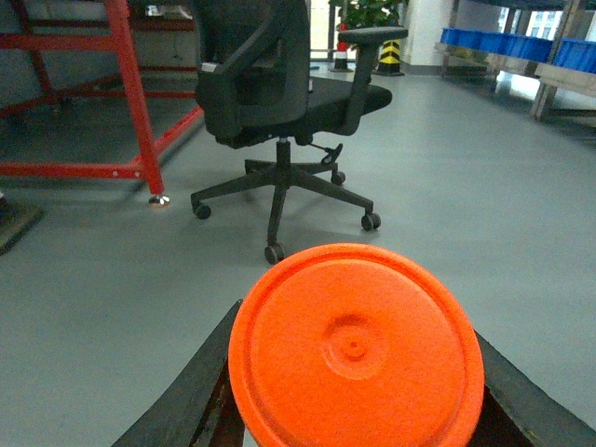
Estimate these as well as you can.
* **Euclidean distance the capacitor at (356, 347) to point (140, 92):** 53 inches
* **camera range to point (203, 18):** 41 inches
* **nearest pick (point (231, 47), the capacitor at (356, 347)):** the capacitor at (356, 347)
* **viewer distance to point (357, 106):** 41 inches
* **point (345, 186) depth beyond point (140, 92):** 14 inches
* **camera depth of point (364, 67):** 39 inches
* **point (345, 186) distance from point (364, 67):** 24 inches
* **point (153, 206) depth value:** 55 inches
